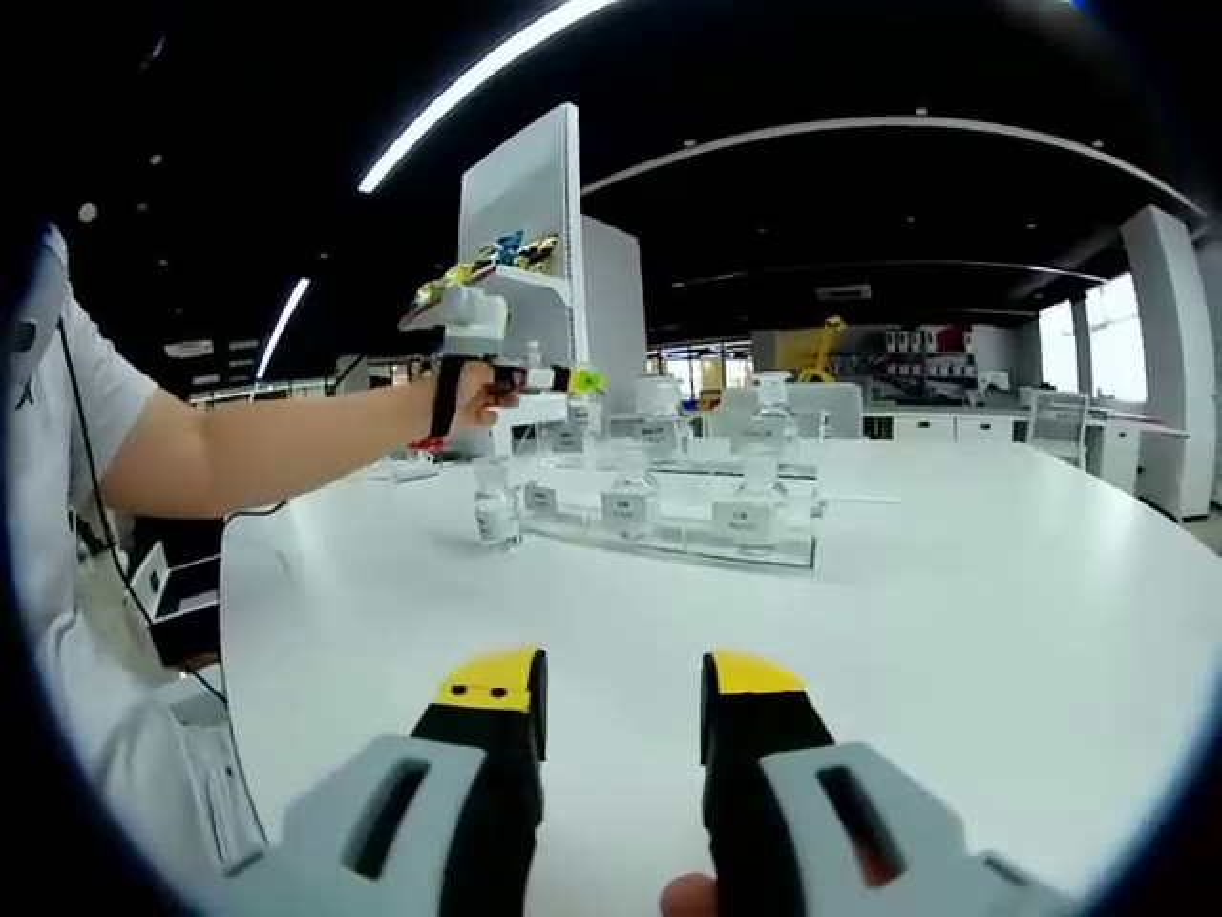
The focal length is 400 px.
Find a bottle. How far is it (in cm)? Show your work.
Position in the image: (631, 501)
Opposite edges: (631, 444), (631, 539)
Apparent size = 539 − 444 = 95 px
Real size ≈ 9.0 cm
Depth = focal length × real size / apparent size = 400 × 9.0 / 95 = 37.9 cm
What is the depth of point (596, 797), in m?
0.11
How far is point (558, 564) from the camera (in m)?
0.34
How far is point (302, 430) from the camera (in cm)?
27.3
